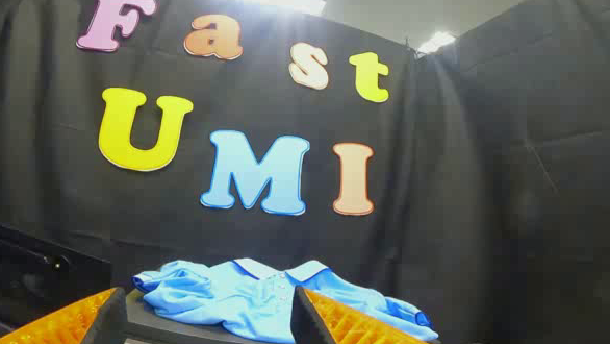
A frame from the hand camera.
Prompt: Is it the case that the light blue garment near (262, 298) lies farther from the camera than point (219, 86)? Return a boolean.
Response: false

